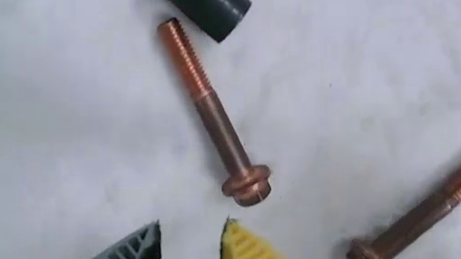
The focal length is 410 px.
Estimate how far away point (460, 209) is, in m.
0.175
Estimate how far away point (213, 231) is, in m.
0.183
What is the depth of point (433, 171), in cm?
16.8
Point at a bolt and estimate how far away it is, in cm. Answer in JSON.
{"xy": [247, 185], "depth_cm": 16.0}
